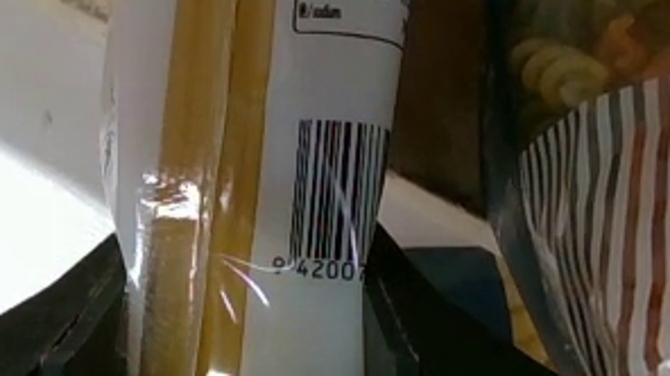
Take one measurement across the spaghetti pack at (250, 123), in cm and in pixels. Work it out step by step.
Actual span ≈ 3.9 cm
Opposite edges: (105, 120), (390, 126)
Span in pixels = sqrt((390 - 105)^2 + (126 - 120)^2) = 285 px
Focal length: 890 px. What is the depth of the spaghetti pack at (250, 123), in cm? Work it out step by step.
Distance from the camera = focal length * actual span / span in pixels = 890 * 3.9 / 285 = 12.2 cm
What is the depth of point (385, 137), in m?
0.121
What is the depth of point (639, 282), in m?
0.089
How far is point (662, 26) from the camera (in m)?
0.100
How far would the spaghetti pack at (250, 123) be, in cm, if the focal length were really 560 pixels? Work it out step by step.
Distance from the camera = focal length * actual span / span in pixels = 560 * 3.9 / 285 = 7.7 cm
